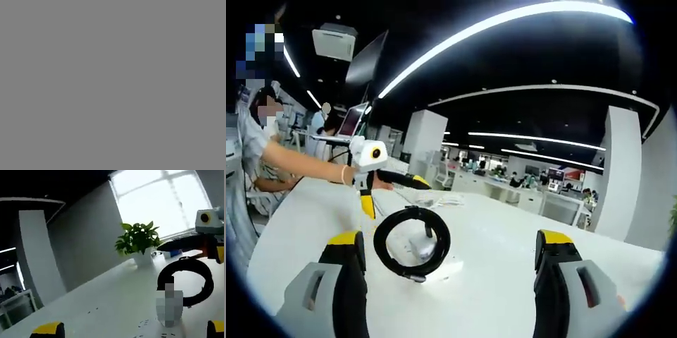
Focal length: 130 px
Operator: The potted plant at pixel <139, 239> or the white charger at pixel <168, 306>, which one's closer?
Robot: That would be the white charger.
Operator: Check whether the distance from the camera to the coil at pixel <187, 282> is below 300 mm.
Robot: Nope.
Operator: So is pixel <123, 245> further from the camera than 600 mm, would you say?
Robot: Yep.
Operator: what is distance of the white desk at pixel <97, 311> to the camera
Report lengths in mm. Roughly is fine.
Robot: Depth: 425 mm.
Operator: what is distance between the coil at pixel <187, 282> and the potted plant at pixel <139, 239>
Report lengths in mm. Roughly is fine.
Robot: Roughly 607 mm in a straight line.
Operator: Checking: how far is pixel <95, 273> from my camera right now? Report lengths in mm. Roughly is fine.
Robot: I'd say 2926 mm.
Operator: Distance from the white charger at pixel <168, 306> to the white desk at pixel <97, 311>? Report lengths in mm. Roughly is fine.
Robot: 310 mm or so.
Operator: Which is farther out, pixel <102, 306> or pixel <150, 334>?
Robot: Pixel <102, 306>, by depth.
